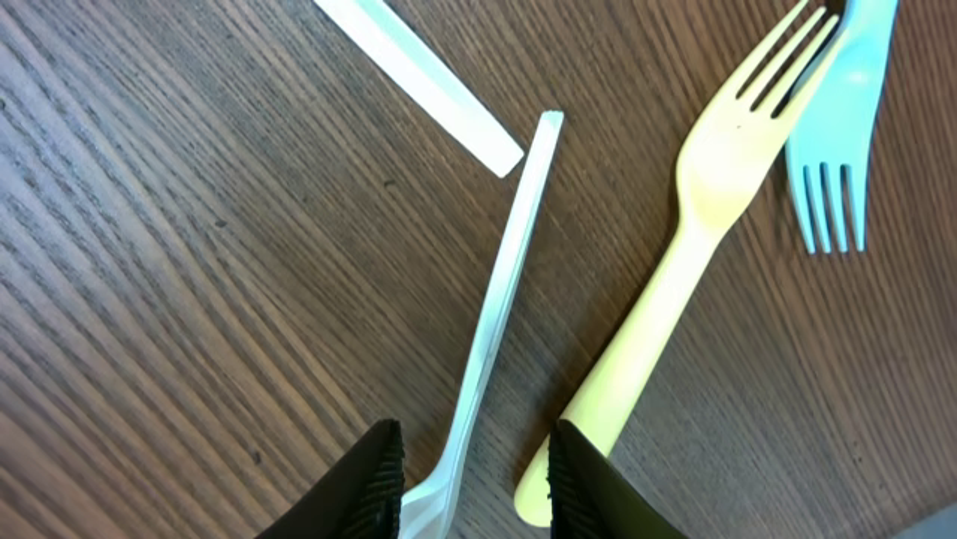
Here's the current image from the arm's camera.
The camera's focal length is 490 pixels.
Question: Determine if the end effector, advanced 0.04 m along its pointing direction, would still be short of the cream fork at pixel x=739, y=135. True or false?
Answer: True.

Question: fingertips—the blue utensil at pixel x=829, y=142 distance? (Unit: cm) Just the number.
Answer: 12.3

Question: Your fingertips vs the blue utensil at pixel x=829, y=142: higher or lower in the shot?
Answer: Lower.

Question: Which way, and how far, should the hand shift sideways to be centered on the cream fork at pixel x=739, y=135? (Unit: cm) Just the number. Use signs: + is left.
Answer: -6.9

